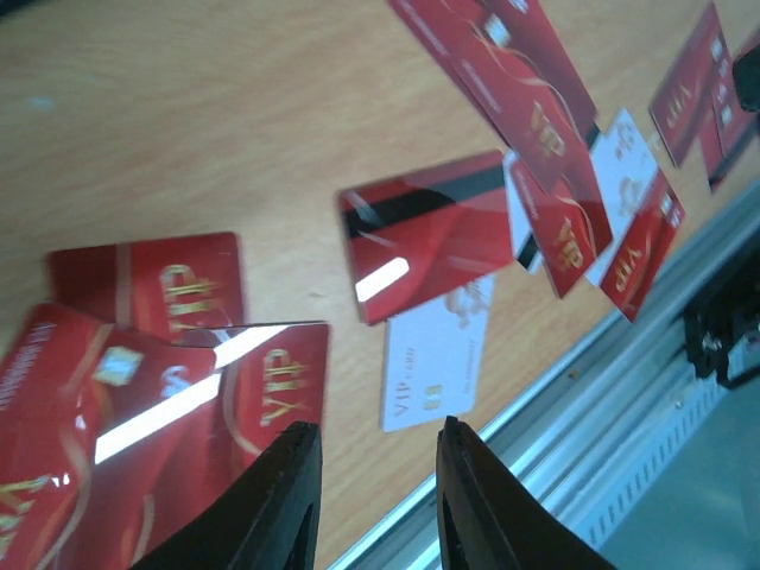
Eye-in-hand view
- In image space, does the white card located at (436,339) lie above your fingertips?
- Yes.
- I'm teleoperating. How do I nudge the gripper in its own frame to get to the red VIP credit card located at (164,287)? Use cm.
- Move the gripper 6.7 cm left, 0.8 cm up and 5.5 cm forward.
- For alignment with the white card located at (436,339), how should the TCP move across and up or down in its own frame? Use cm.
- To center the white card located at (436,339) on the tool axis, the gripper moves 2.4 cm right and 4.2 cm down.
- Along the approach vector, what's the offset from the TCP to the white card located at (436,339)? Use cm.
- Around 10.5 cm to go.
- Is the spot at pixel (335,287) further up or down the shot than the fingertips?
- The spot at pixel (335,287) is further up in the shot.
